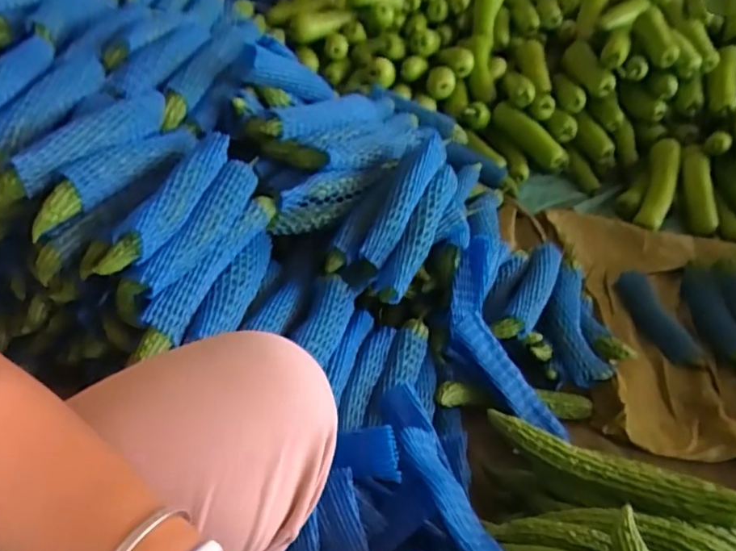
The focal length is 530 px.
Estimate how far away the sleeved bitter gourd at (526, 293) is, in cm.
92.2
